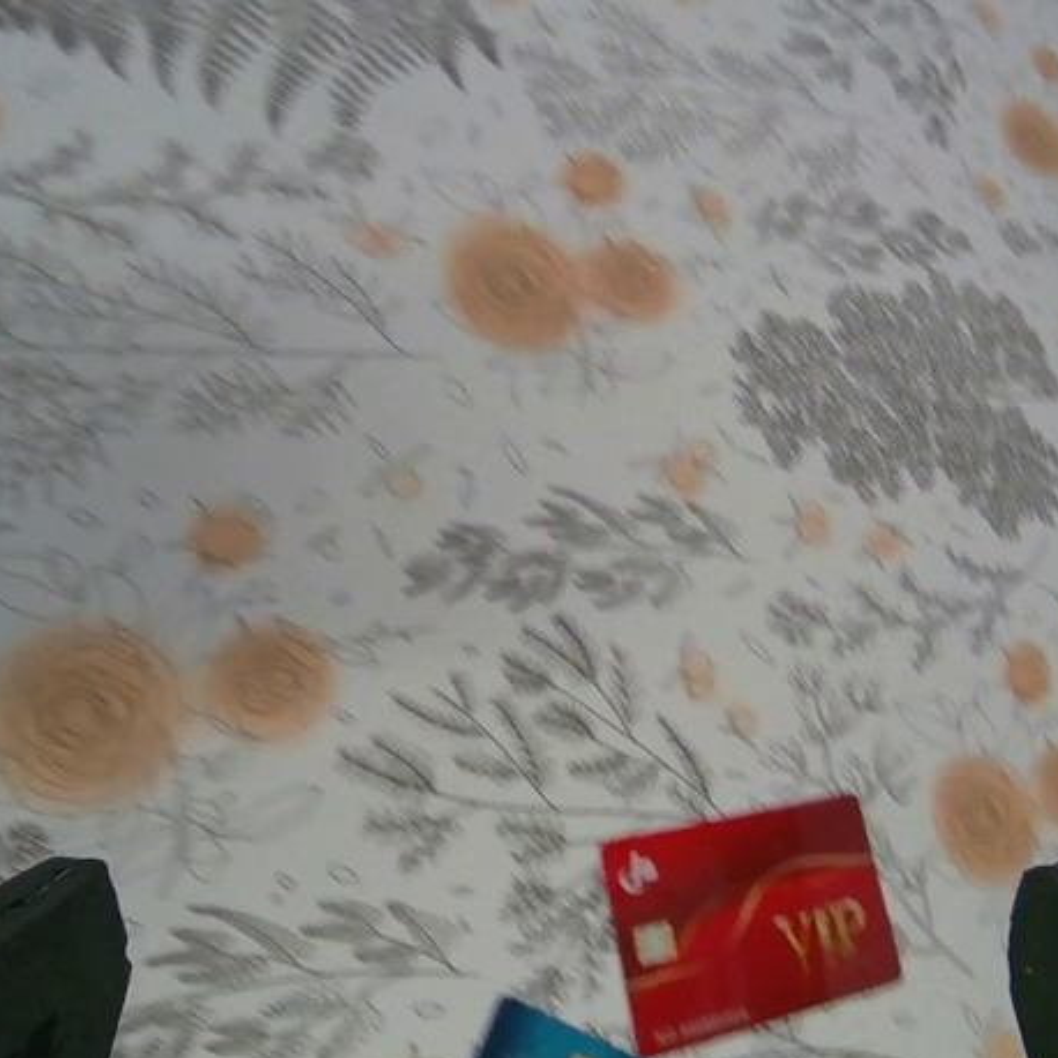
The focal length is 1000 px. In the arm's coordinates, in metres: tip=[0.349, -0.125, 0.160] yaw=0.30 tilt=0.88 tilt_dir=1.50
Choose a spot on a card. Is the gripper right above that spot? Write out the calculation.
Card: pixel (754, 934)
Where the gripper would land: (311, 929)
Offset right in the picture: about 0.117 m
Offset up in the picture: about -0.003 m
Picture right, in the arm's axes = (cos(yaw), sin(yaw)) = (cos(0.30), sin(0.30)) = (0.955, 0.296)
Picture up, in the arm's axes = (-sin(yaw), cos(yaw)) = (-0.296, 0.955)
Move = offset right * picture right + offset up * picture up = 0.117 * (0.955, 0.296) + (-0.003) * (-0.296, 0.955) = (0.113, 0.032) m
Goal = tip + move = (0.349, -0.125) + (0.113, 0.032) = (0.462, -0.093) m
Distance to move = sqrt(0.113^2 + 0.032^2) = 0.117 m
Lined up (within 0.02 m)? 0.117 >= 0.02, so no
